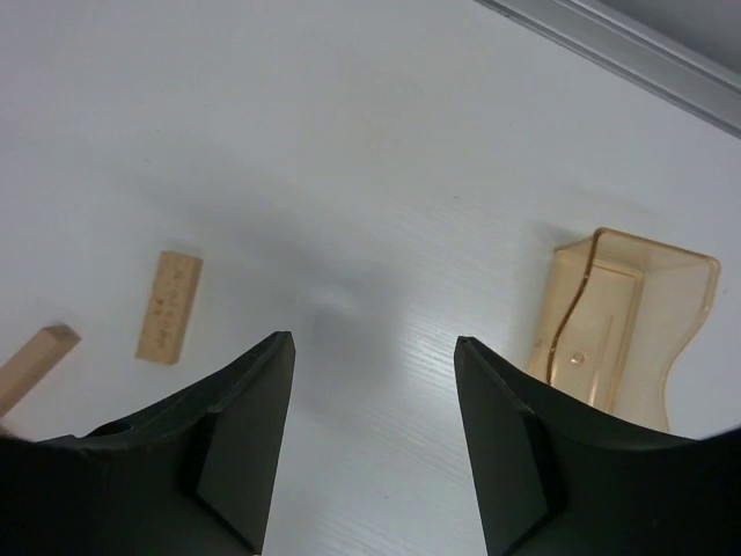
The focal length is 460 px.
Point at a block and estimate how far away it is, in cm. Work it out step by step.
Pixel: (178, 271)
Edges: (155, 361), (182, 253)
Size in pixels = √((182 − 155)² + (361 − 253)²) = 111 px
Actual size ≈ 7.5 cm
Depth = focal length × actual size ÷ size in pixels = 460 × 7.5 ÷ 111 = 31.1 cm
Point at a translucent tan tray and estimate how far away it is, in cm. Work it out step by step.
Pixel: (629, 298)
Edges: (544, 303), (686, 344)
Size in pixels = √((686 − 544)² + (344 − 303)²) = 148 px
Actual size ≈ 11.0 cm
Depth = focal length × actual size ÷ size in pixels = 460 × 11.0 ÷ 148 = 34.2 cm
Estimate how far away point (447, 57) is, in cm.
33.5
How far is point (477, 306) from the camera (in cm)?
32.6
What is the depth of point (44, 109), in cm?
32.0
